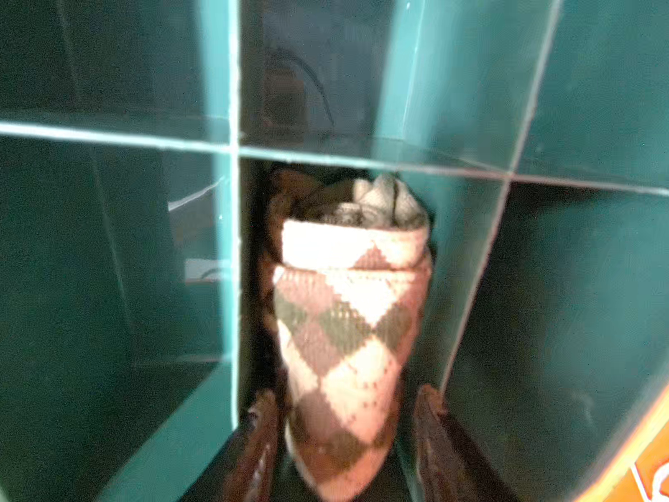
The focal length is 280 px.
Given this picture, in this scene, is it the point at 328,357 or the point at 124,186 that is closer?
the point at 328,357

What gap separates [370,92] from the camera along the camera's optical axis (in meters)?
0.116

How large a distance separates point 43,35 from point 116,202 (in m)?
0.053

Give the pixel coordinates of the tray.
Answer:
(606,304)

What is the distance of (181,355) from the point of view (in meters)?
0.153

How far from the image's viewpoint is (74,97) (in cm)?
10.2

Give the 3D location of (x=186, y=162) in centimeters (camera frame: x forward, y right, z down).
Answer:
(11.6, -6.0, -3.4)

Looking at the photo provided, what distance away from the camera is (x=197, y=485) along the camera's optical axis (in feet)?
0.201

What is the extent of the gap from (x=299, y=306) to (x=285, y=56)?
89 millimetres

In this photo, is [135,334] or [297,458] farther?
[135,334]

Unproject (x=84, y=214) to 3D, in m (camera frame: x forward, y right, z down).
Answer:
(0.114, -0.097, -0.013)

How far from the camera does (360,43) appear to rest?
10.9 centimetres

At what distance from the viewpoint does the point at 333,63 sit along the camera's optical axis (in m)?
0.110

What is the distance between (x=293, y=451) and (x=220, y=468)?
0.038 meters

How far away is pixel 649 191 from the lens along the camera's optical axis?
0.071 metres

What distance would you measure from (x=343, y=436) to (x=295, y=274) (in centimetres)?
5.1

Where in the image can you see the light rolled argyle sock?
(347, 331)

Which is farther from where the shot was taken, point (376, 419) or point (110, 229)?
point (110, 229)

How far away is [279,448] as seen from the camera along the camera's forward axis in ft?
0.329
